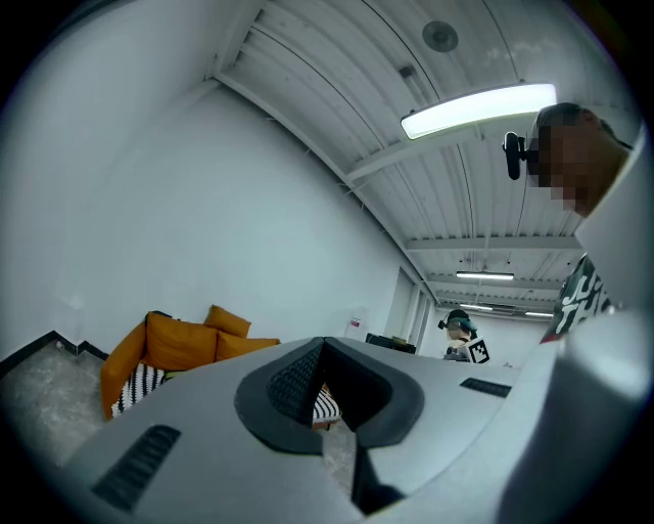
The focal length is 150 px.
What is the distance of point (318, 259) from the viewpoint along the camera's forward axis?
157.4 cm

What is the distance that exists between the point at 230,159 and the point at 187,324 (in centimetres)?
125.5

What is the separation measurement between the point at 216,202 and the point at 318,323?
1.467m

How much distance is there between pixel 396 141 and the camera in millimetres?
1160

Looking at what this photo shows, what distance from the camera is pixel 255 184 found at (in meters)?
1.142

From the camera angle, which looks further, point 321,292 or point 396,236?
point 396,236

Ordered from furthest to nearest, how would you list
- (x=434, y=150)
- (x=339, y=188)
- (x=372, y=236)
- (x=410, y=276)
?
(x=410, y=276)
(x=372, y=236)
(x=339, y=188)
(x=434, y=150)

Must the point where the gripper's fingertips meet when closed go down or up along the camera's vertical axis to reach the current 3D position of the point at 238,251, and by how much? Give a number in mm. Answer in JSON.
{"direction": "up", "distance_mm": 143}

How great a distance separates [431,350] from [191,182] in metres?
5.965

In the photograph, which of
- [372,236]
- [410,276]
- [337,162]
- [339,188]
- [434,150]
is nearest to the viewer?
[434,150]

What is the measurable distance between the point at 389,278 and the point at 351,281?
95.8cm

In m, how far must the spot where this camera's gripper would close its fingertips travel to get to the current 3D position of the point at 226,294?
1.203

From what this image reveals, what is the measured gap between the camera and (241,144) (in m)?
1.017

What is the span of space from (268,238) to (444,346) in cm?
525.2

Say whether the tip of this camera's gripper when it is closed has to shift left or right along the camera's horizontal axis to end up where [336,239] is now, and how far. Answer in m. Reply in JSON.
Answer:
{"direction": "right", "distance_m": 0.131}

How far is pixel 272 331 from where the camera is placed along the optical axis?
4.158 feet

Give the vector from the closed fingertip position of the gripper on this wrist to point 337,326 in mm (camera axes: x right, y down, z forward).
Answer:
(152, 715, 1654)

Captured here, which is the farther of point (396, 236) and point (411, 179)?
point (396, 236)

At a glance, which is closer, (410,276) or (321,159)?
(321,159)

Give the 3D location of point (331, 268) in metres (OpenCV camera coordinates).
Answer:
(0.080, 0.063, 1.691)

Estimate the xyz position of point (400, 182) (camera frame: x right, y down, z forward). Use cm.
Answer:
(88.4, -93.8, 157.9)

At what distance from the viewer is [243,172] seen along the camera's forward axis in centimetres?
106.4

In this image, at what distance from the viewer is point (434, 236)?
2.188 metres

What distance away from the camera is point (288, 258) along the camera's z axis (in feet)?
4.485

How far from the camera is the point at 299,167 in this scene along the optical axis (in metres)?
1.391

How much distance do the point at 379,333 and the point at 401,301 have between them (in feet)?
3.067

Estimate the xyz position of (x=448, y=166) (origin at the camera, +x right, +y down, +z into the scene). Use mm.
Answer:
(1208, -945, 1121)
